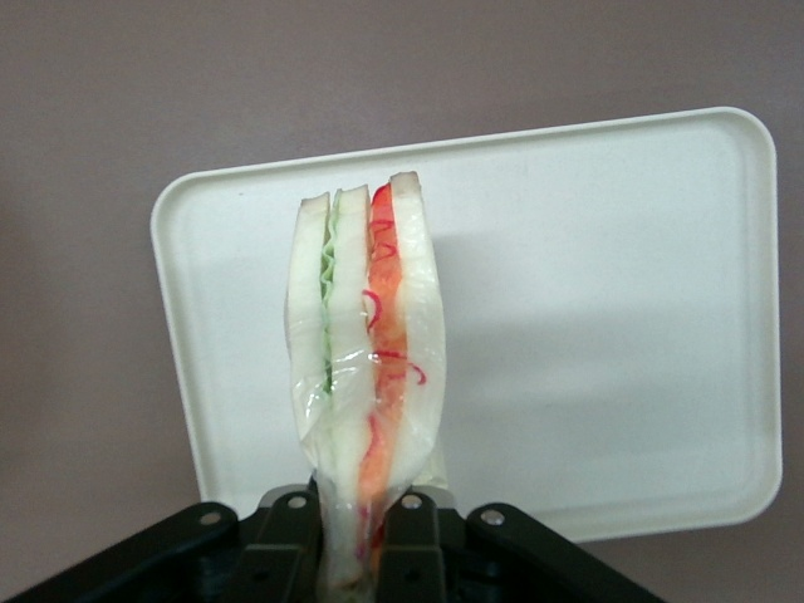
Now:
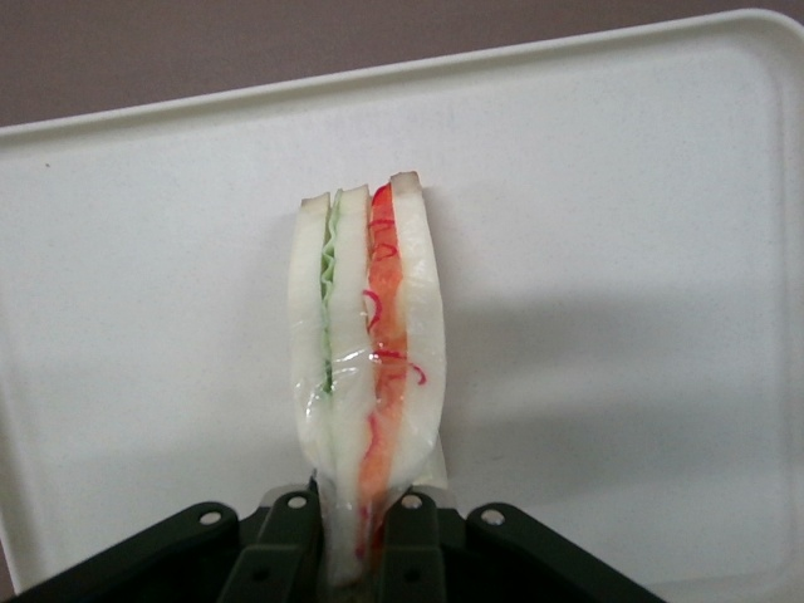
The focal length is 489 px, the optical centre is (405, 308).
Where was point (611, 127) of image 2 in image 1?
[634, 178]
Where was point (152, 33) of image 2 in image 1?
[325, 106]
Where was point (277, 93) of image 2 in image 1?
[410, 149]
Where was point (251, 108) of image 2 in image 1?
[392, 159]
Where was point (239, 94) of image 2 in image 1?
[385, 150]
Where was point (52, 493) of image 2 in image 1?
[233, 427]
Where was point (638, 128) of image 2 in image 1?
[652, 179]
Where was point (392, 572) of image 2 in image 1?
on the gripper
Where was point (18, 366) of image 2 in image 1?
[215, 335]
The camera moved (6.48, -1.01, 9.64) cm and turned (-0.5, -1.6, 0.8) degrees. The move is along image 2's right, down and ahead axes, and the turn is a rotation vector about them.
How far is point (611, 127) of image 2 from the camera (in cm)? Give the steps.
Match in image 1: (634, 178)
Lens distortion: small
Without the rotation = (634, 178) rotated by (0.5, 1.6, -0.8) degrees = (650, 168)
Shift in y = 168 − 127 = 41 px
Pixels from centre = 168 − 308 = -140 px
Depth = (focal length × move down − pixels from centre × move ahead) / shift = (489 × (-1.01) − (-140) × 9.64) / 41 = (-493.89 − (-1349.6)) / 41 = 855.71 / 41 = 20.9 cm
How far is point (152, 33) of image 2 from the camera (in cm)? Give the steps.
Match in image 1: (325, 106)
Lens distortion: small
Without the rotation = (325, 106) rotated by (0.5, 1.6, -0.8) degrees = (336, 103)
Shift in x = 336 − 152 = 184 px
Pixels from centre = 336 − 405 = -69 px
Depth = (focal length × move right − pixels from centre × move ahead) / shift = (489 × 6.48 − (-69) × 9.64) / 184 = (3168.72 − (-665.16)) / 184 = 3833.88 / 184 = 20.8 cm
